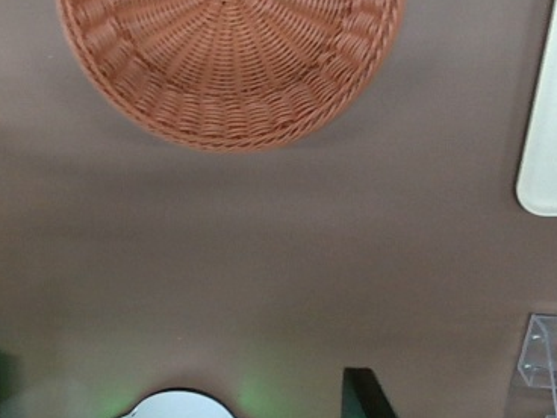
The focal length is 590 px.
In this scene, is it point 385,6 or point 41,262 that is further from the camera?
point 41,262

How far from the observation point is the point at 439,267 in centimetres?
66.6

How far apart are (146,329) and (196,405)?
0.365 feet

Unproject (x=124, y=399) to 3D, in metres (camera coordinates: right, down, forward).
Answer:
(-0.200, 0.246, 0.750)

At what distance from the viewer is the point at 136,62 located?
1.771 feet

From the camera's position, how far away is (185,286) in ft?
2.213

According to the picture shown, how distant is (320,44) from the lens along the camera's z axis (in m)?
0.541

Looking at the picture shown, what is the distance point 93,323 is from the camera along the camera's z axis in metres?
0.697

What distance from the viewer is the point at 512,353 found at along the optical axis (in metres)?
0.719

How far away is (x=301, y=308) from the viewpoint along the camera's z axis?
0.689 meters

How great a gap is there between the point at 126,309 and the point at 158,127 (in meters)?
0.259

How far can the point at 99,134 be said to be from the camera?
590 mm

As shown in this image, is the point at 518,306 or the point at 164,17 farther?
the point at 518,306

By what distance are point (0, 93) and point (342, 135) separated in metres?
0.350

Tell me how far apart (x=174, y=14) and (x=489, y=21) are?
0.287 metres

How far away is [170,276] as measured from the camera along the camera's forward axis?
66.8 cm

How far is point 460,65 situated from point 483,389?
40.2 centimetres

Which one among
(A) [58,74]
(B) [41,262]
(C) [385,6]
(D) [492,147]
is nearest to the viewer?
(C) [385,6]

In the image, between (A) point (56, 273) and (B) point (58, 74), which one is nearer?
(B) point (58, 74)

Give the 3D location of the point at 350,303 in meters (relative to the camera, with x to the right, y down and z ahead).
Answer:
(0.080, 0.107, 0.686)

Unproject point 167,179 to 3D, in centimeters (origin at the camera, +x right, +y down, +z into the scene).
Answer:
(-11.9, -3.1, 61.4)

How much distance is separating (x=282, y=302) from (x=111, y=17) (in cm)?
36.3

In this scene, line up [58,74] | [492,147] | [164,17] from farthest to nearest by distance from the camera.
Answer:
[492,147], [58,74], [164,17]
